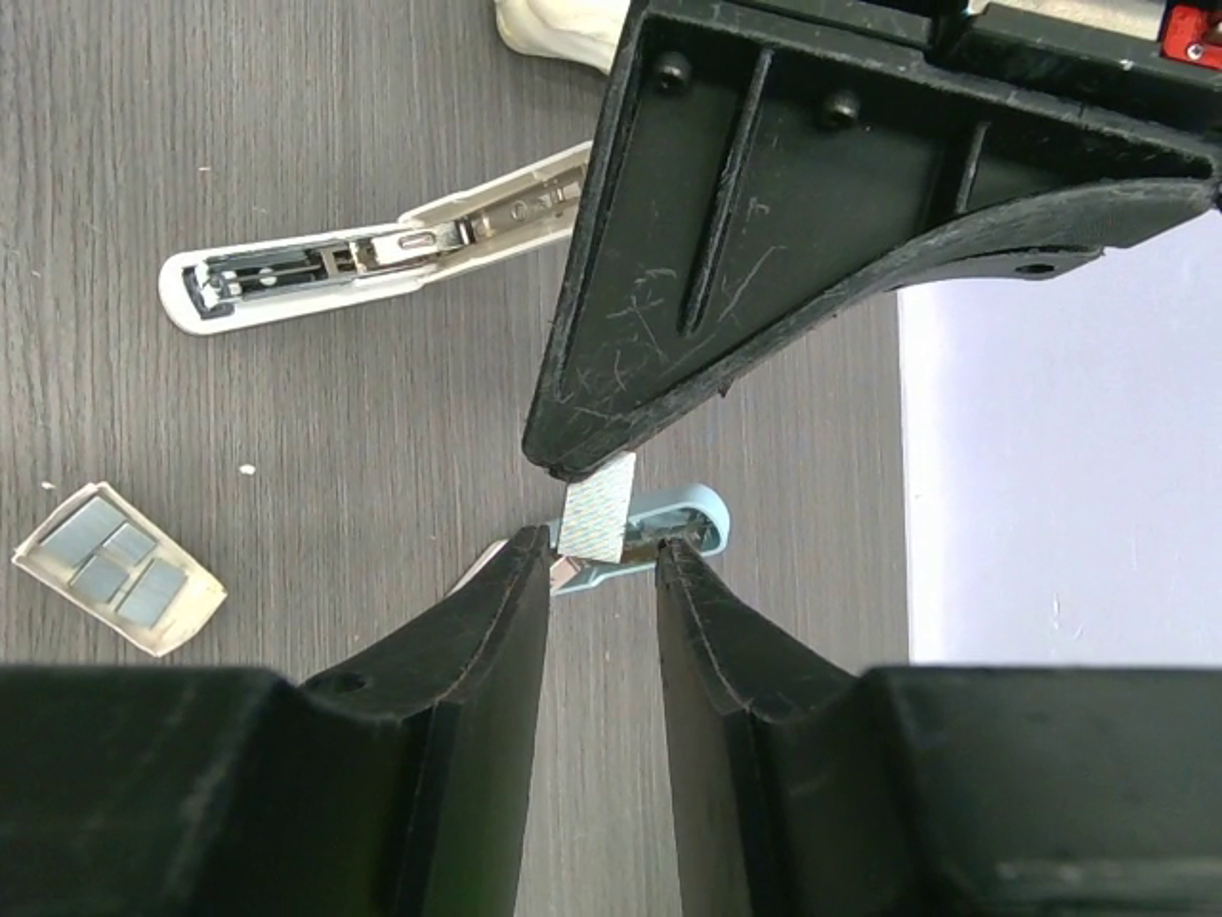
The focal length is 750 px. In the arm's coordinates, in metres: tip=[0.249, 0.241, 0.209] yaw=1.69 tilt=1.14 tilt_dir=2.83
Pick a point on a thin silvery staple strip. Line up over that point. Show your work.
Thin silvery staple strip: pixel (602, 518)
Spot straight below the gripper: (599, 547)
Error right in the picture ≈ -0.005 m
Error up in the picture ≈ 0.006 m
Picture right, in the arm's axes = (cos(yaw), sin(yaw)) = (cos(1.69), sin(1.69)) = (-0.119, 0.993)
Picture up, in the arm's axes = (-sin(yaw), cos(yaw)) = (-0.993, -0.119)
Move = error right · picture right + error up · picture up = -0.005 · (-0.119, 0.993) + 0.006 · (-0.993, -0.119) = (-0.005, -0.006) m
Target = tip + move = (0.249, 0.241) + (-0.005, -0.006) = (0.244, 0.235) m
Distance to move = √((-0.005)² + (-0.006)²) = 0.008 m
Lined up to begin with (within 0.02 m)? 0.008 < 0.02, so yes
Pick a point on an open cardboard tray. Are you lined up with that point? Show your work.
Open cardboard tray: pixel (121, 570)
Spot straight below the gripper: (599, 547)
Error right in the picture ≈ -0.052 m
Error up in the picture ≈ -0.011 m
Picture right, in the arm's axes = (cos(yaw), sin(yaw)) = (cos(1.69), sin(1.69)) = (-0.119, 0.993)
Picture up, in the arm's axes = (-sin(yaw), cos(yaw)) = (-0.993, -0.119)
Move = error right · picture right + error up · picture up = -0.052 · (-0.119, 0.993) + (-0.011) · (-0.993, -0.119) = (0.017, -0.050) m
Target = tip + move = (0.249, 0.241) + (0.017, -0.050) = (0.266, 0.191) m
Distance to move = √(0.017² + (-0.050)²) = 0.053 m
Lined up (within 0.02 m)? 0.053 ≥ 0.02, so no
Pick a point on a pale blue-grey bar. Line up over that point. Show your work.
Pale blue-grey bar: pixel (692, 518)
Spot straight below the gripper: (599, 547)
Error right in the picture ≈ 0.124 m
Error up in the picture ≈ 0.008 m
Picture right, in the arm's axes = (cos(yaw), sin(yaw)) = (cos(1.69), sin(1.69)) = (-0.119, 0.993)
Picture up, in the arm's axes = (-sin(yaw), cos(yaw)) = (-0.993, -0.119)
Move = error right · picture right + error up · picture up = 0.124 · (-0.119, 0.993) + 0.008 · (-0.993, -0.119) = (-0.023, 0.122) m
Target = tip + move = (0.249, 0.241) + (-0.023, 0.122) = (0.226, 0.363) m
Distance to move = √((-0.023)² + 0.122²) = 0.124 m
Lined up to begin with (within 0.02 m)? 0.124 ≥ 0.02, so no
